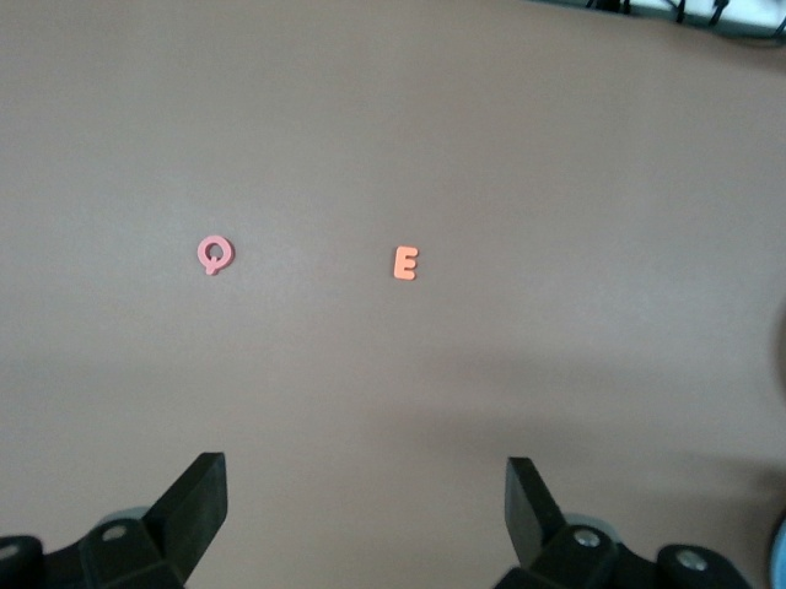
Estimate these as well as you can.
Looking at the picture, what's the actual width of the pink letter at (x=215, y=254)?

Roughly 0.035 meters

distance from camera to the orange letter at (x=407, y=263)?

Roughly 0.478 meters

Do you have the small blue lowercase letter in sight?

Nope

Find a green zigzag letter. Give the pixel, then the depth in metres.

No green zigzag letter in this image

